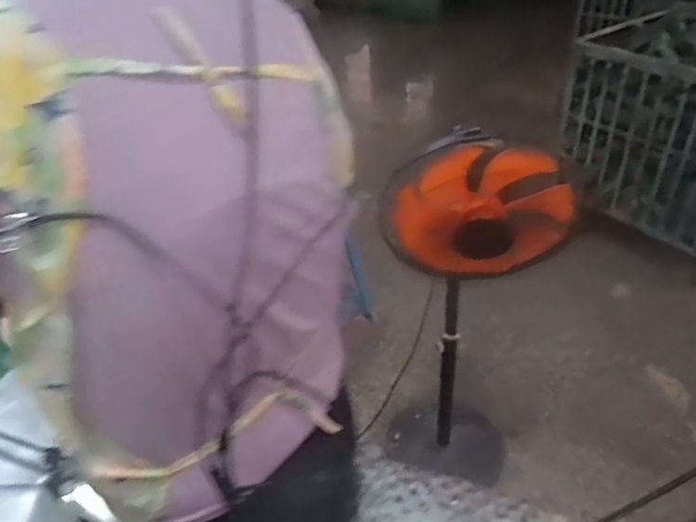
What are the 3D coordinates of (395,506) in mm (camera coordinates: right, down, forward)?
(69, 355, 798)

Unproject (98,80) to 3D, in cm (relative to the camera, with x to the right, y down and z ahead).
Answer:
(-17.6, -12.8, 39.1)

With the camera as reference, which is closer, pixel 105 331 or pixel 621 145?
pixel 105 331

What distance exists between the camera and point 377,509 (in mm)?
798

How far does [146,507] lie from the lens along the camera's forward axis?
555 millimetres

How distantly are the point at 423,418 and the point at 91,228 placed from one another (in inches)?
58.28

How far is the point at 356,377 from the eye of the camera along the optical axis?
197.8cm

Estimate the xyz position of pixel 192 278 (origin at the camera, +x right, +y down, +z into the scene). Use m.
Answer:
(-0.121, 0.014, 0.430)

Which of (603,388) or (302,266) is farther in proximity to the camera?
(603,388)

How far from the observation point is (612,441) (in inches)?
60.16

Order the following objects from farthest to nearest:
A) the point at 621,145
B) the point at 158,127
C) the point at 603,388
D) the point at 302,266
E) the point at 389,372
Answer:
the point at 621,145 > the point at 389,372 > the point at 603,388 > the point at 302,266 > the point at 158,127

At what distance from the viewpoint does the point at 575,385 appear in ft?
5.66

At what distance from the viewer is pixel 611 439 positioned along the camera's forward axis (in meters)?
1.53

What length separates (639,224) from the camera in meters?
2.16

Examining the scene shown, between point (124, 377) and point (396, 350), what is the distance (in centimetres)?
158.6

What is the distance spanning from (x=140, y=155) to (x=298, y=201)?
0.15 meters

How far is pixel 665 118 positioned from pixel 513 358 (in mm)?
1028

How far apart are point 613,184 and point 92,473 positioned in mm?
2300

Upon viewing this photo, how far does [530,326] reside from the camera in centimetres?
185.6

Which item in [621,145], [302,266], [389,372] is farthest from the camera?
[621,145]

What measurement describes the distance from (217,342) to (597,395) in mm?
1559

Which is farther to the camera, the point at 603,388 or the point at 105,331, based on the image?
the point at 603,388

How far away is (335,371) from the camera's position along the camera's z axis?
2.255 feet
